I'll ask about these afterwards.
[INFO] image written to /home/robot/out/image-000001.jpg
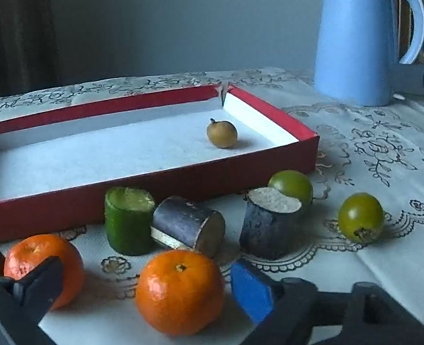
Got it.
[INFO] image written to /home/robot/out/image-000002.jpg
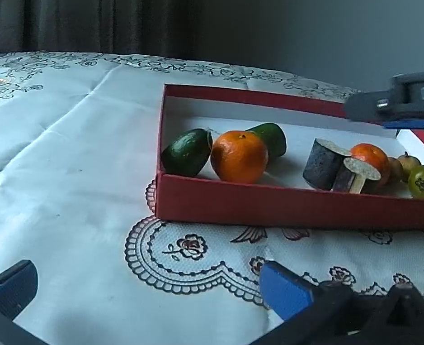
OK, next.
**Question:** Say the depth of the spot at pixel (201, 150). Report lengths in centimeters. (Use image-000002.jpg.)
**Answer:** 23.7

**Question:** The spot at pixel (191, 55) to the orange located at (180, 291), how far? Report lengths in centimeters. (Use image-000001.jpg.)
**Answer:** 110.3

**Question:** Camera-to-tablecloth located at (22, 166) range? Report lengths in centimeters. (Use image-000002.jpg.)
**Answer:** 23.9

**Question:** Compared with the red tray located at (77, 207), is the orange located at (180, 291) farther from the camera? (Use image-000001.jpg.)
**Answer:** nope

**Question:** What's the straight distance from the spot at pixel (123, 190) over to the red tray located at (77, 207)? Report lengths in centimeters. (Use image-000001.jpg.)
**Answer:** 3.4

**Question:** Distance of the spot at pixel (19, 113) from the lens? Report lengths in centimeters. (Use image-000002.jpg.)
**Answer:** 32.2

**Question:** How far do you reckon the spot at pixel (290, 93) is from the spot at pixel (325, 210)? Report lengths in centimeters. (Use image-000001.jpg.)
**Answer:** 32.5

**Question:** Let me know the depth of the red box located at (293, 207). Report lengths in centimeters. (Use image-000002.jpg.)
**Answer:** 21.3

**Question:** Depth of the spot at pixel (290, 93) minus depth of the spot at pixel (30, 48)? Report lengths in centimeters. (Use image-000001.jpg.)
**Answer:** -52.4

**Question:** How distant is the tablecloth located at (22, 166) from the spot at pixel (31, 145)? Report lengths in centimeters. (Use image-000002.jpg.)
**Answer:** 3.6

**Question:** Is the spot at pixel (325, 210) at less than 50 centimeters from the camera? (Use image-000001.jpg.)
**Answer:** yep

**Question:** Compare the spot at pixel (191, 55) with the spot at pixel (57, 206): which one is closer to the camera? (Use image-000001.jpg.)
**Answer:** spot at pixel (57, 206)

